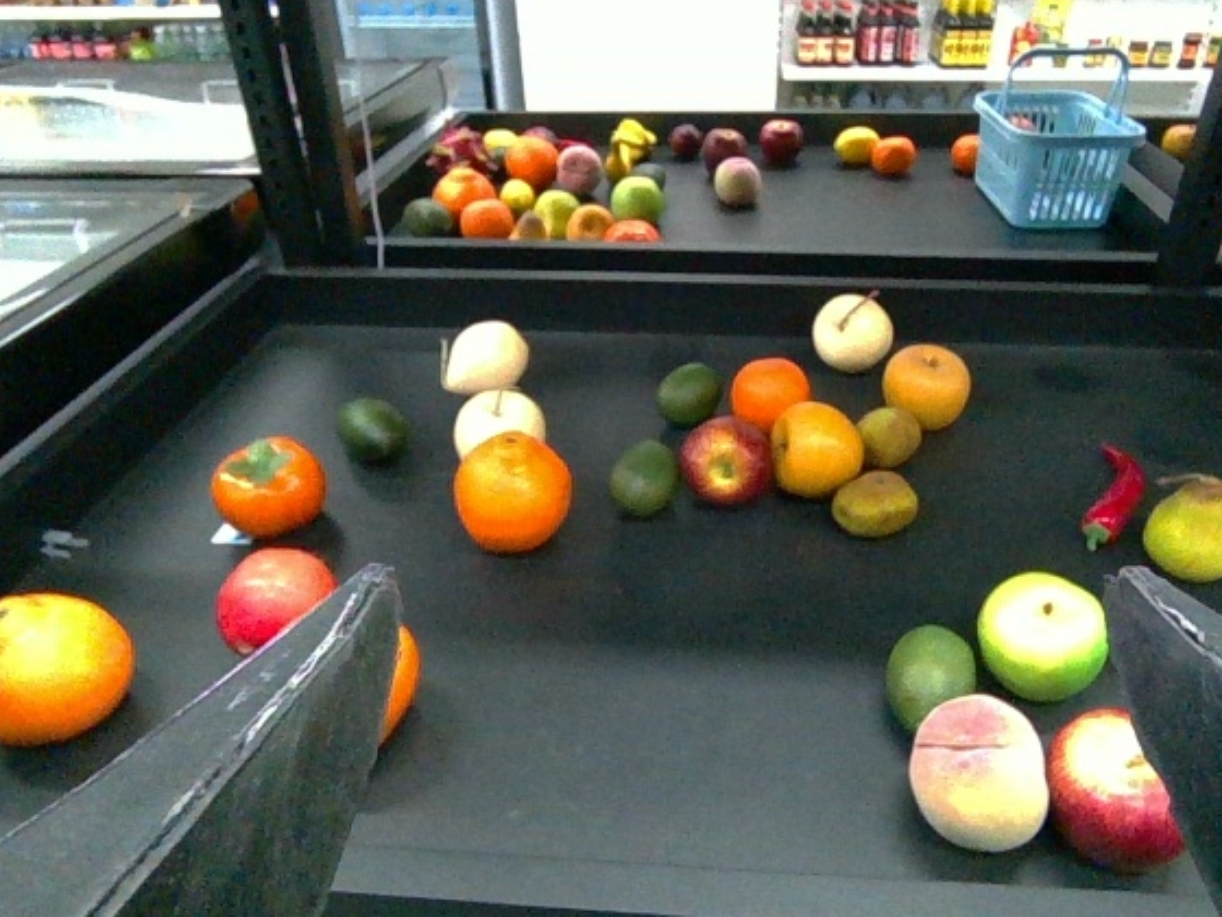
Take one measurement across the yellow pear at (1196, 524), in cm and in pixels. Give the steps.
Actual size: about 8.8 cm
Edge pixels: (1196, 472), (1196, 584)
Size in pixels = 584 - 472 = 112 px
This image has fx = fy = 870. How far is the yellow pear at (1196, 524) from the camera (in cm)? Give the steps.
Distance = focal length * actual size / size in pixels = 870 * 8.8 / 112 = 68.4 cm
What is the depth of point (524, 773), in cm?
54.7
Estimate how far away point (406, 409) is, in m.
0.910
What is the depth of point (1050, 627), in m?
0.570
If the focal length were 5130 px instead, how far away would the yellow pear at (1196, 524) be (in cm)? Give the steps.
Distance = focal length * actual size / size in pixels = 5130 * 8.8 / 112 = 403.1 cm
